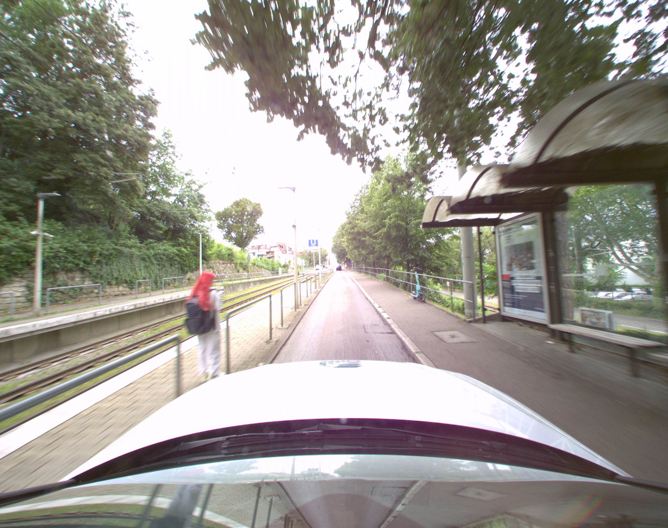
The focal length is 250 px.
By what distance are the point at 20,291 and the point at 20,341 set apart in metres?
4.08

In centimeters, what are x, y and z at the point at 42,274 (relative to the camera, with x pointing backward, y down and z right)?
(-1101, 43, -1245)

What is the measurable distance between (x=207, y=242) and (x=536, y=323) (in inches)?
1017

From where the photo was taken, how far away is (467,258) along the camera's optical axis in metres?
7.75

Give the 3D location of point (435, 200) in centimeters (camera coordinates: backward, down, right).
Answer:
(-526, -130, 211)

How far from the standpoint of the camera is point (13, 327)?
742 centimetres

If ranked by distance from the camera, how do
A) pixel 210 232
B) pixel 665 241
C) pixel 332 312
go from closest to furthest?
1. pixel 665 241
2. pixel 332 312
3. pixel 210 232

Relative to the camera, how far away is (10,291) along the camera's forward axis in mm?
9995

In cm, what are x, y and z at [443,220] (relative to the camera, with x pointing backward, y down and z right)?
(-539, -91, 233)

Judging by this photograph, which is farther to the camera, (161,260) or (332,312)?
(161,260)

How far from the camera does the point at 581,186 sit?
9.55 ft

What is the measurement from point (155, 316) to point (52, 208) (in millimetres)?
7486

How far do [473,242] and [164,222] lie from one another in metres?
22.5

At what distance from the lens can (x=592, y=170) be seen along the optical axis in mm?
2851

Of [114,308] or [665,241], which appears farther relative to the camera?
[114,308]

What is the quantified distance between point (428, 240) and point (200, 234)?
19617 mm

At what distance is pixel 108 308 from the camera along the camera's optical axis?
33.7ft

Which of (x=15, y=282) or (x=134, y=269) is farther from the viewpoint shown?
(x=134, y=269)

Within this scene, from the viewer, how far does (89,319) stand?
30.1ft

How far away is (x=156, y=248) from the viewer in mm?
17722

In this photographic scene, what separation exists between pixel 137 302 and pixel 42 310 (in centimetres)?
307

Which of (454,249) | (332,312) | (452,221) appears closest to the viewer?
(452,221)

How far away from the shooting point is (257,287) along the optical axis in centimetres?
2885
